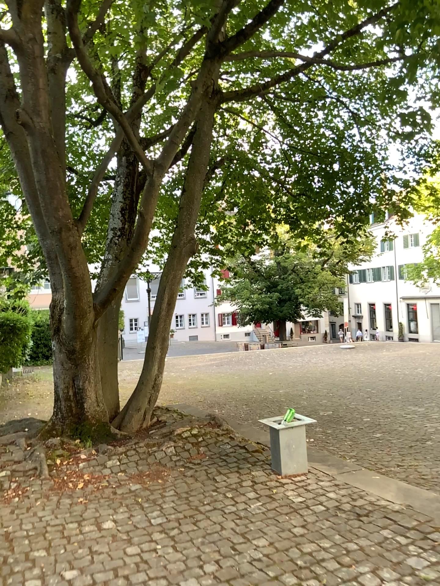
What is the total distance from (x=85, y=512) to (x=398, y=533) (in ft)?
6.45

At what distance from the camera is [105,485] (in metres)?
3.72

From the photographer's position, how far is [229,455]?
167 inches

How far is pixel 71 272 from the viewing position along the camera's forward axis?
4438mm

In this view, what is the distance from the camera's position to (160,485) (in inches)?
145

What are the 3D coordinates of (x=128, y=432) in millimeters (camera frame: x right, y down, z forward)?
(-901, 1452, 4852)

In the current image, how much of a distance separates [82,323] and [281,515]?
2618 millimetres

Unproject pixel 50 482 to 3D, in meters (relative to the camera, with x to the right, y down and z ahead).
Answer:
(-1.30, 1.51, 3.76)

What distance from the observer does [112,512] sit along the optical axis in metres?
3.22

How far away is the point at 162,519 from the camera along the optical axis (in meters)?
3.09

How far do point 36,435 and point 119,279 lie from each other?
5.89 ft

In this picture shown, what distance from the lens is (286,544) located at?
269 centimetres

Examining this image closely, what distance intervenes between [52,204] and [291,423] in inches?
103

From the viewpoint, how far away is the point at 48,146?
150 inches

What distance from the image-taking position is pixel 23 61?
3.68 meters

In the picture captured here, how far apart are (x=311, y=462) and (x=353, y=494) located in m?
0.81

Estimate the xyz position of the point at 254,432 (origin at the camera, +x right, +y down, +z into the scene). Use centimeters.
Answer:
(35, 146, 486)

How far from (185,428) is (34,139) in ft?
10.0
